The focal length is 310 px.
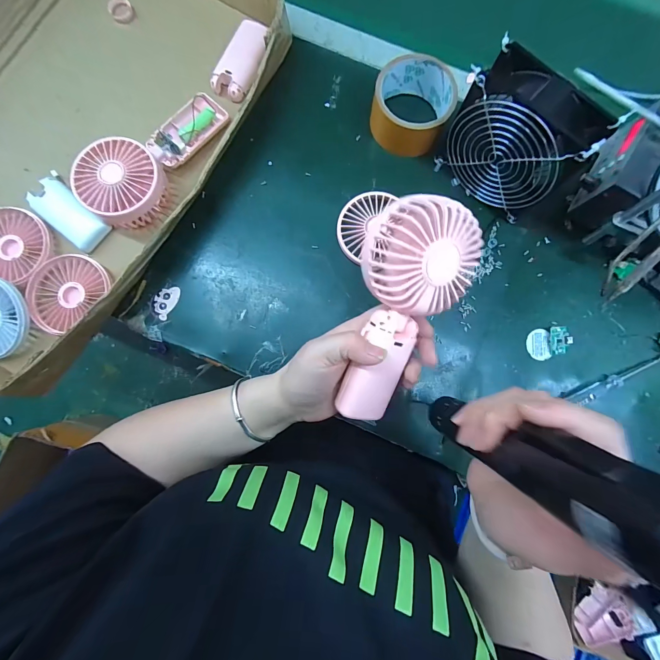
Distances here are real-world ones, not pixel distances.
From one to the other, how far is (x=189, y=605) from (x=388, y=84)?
0.495 m

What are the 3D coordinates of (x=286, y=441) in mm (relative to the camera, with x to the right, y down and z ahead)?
(-47, 119, 335)

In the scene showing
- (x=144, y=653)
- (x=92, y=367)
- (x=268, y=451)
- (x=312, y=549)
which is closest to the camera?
(x=144, y=653)

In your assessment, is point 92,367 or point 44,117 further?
point 92,367

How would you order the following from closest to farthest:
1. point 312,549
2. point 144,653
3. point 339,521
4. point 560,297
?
point 144,653, point 312,549, point 339,521, point 560,297

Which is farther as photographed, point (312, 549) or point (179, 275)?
point (179, 275)

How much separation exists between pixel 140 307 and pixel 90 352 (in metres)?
0.859

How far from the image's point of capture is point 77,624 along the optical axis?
0.144m

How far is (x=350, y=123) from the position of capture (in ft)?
1.247

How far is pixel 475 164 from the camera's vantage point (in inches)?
13.11

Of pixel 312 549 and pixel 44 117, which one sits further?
pixel 44 117

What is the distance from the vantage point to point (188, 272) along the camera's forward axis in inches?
14.22

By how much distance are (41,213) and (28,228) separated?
23 mm

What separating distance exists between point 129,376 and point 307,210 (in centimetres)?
98.7

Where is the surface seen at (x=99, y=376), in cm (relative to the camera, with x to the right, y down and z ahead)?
(-74.1, 15.0, 100.7)

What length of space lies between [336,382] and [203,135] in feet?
1.054

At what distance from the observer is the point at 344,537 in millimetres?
232

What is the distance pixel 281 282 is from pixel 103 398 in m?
0.953

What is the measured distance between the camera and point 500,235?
1.197ft

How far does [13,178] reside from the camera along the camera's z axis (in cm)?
35.9

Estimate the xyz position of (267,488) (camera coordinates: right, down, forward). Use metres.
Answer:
(-0.047, 0.120, 0.237)

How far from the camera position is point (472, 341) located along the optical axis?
352 millimetres

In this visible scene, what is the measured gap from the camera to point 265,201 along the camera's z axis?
370 millimetres
